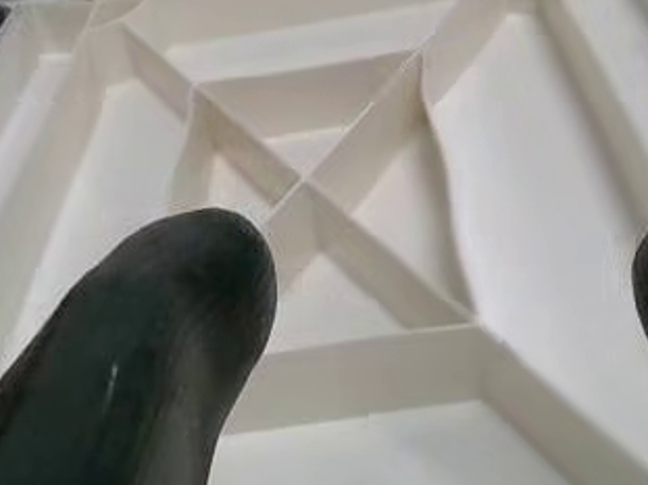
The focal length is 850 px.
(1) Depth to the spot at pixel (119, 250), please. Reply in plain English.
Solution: The spot at pixel (119, 250) appears at a camera distance of 8.6 cm.
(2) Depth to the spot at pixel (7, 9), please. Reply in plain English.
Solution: The spot at pixel (7, 9) appears at a camera distance of 51.8 cm.
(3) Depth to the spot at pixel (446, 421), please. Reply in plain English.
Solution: The spot at pixel (446, 421) appears at a camera distance of 21.7 cm.
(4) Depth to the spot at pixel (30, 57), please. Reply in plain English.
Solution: The spot at pixel (30, 57) appears at a camera distance of 44.4 cm.
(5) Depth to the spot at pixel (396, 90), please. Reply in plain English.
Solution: The spot at pixel (396, 90) appears at a camera distance of 32.6 cm.
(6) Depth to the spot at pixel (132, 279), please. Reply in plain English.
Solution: The spot at pixel (132, 279) appears at a camera distance of 8.0 cm.
